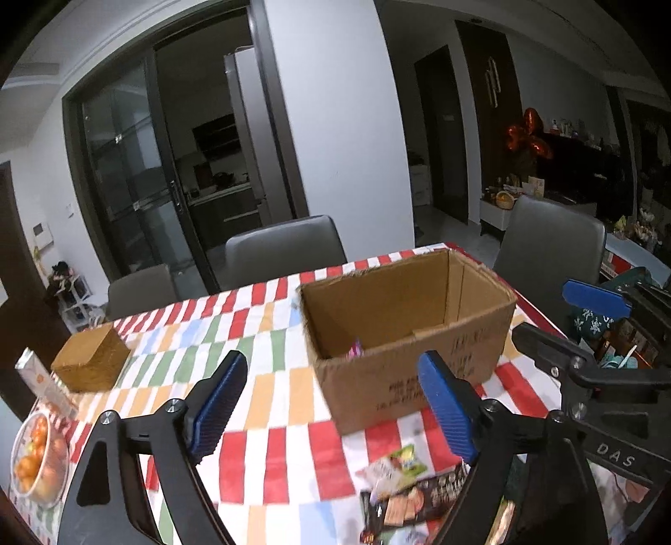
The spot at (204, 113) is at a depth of 2.54 m.
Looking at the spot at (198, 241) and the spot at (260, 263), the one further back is the spot at (198, 241).
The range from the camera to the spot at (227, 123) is 2.69 m.
